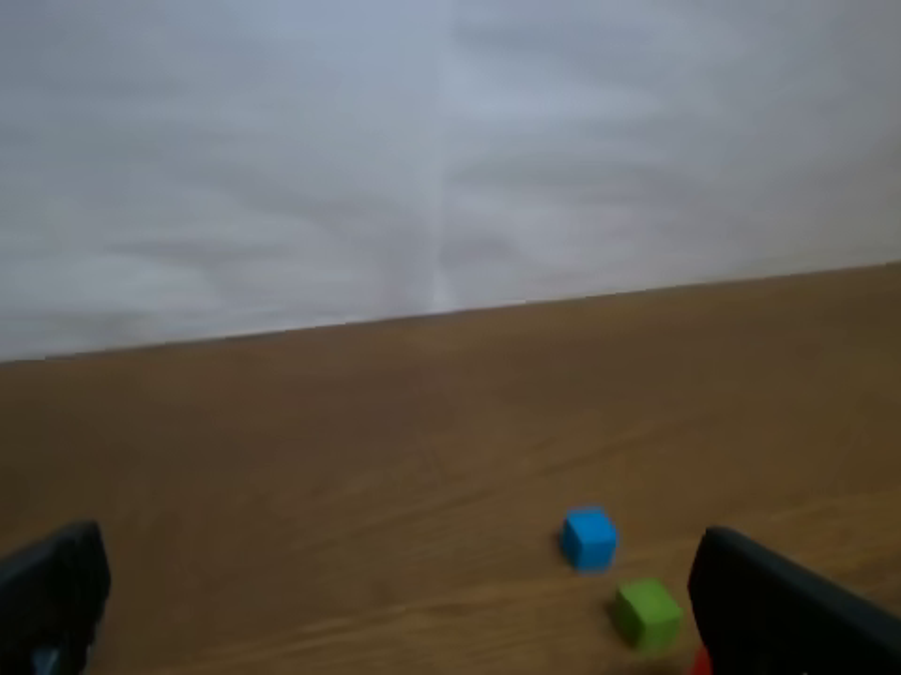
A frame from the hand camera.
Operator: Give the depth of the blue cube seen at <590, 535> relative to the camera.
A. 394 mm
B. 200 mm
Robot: A. 394 mm
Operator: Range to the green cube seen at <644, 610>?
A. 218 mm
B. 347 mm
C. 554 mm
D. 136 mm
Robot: B. 347 mm
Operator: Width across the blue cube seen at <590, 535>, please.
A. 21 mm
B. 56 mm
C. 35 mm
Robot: C. 35 mm
